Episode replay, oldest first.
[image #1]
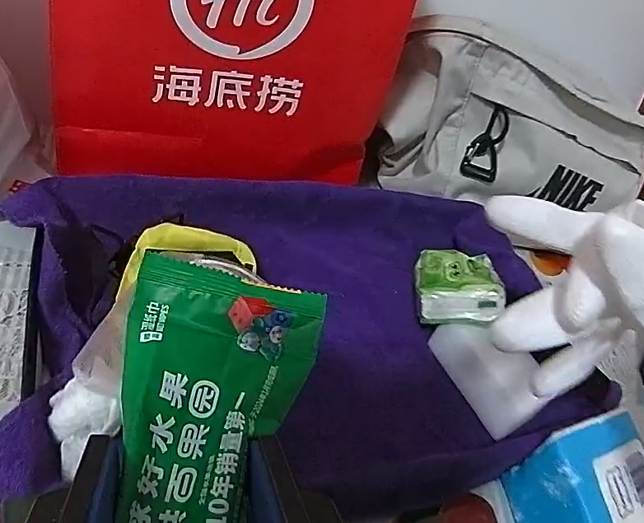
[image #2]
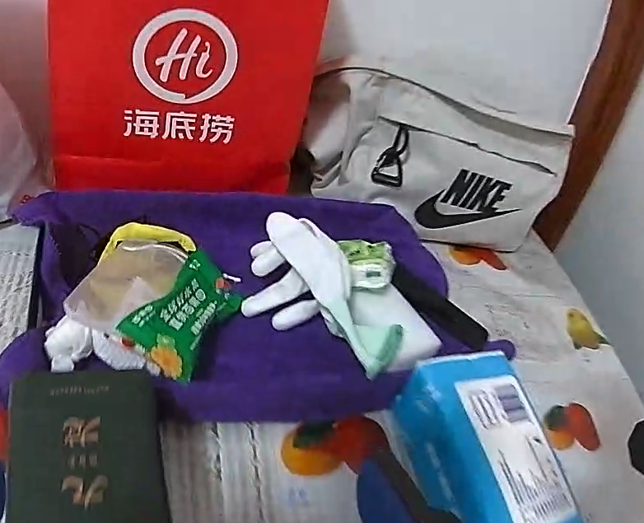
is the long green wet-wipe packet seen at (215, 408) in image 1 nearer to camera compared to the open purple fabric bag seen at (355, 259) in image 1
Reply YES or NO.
YES
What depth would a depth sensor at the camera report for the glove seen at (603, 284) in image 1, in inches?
7.2
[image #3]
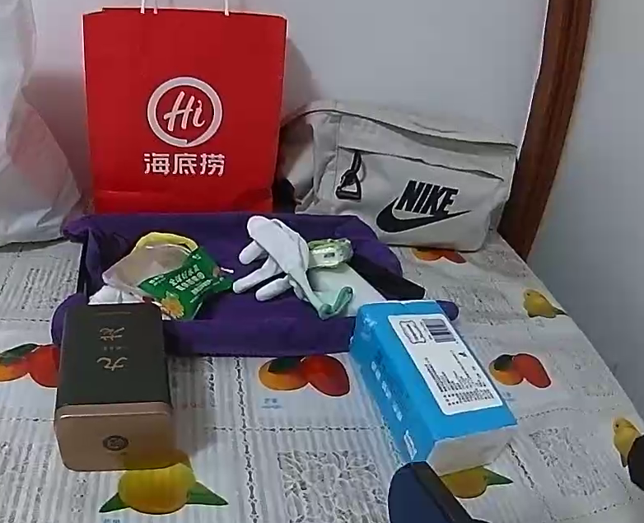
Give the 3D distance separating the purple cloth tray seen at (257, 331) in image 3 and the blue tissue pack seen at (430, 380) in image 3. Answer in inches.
6.2
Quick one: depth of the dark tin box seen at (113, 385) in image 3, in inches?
12.2
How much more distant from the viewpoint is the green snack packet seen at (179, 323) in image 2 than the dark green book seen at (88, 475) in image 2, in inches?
4.8
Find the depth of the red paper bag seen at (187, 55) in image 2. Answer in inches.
15.1
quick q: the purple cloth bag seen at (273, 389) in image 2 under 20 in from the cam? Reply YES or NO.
YES
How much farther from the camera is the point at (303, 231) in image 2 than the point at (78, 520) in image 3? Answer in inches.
4.0
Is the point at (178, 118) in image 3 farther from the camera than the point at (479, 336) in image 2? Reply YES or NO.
YES
